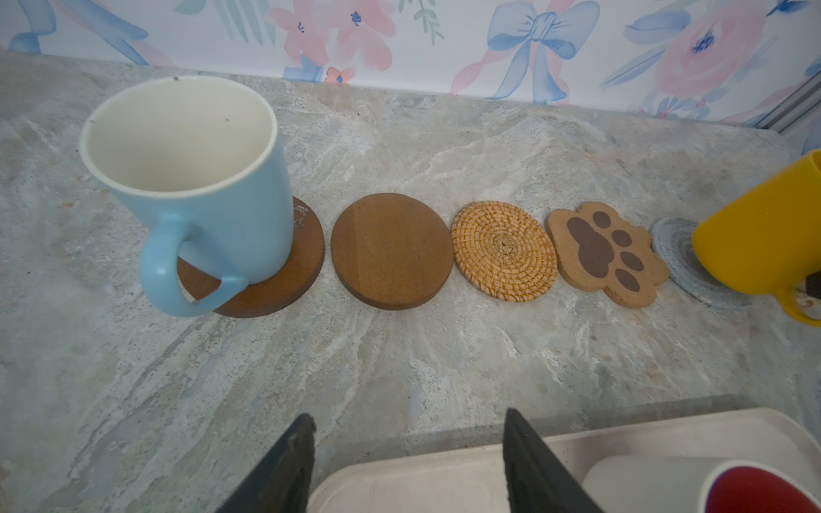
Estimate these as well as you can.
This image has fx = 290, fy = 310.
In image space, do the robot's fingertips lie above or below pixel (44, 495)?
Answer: above
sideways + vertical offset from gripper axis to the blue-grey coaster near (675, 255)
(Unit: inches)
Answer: right 11.4 in and down 1.6 in
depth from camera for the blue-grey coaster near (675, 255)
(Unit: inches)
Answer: approximately 12.0 in
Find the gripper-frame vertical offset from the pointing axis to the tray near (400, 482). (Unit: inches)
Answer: down 4.1 in
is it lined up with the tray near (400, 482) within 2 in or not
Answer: no
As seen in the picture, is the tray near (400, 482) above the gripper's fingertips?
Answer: no
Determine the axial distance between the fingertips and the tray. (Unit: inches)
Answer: approximately 1.6 in
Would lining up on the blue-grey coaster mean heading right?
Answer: yes
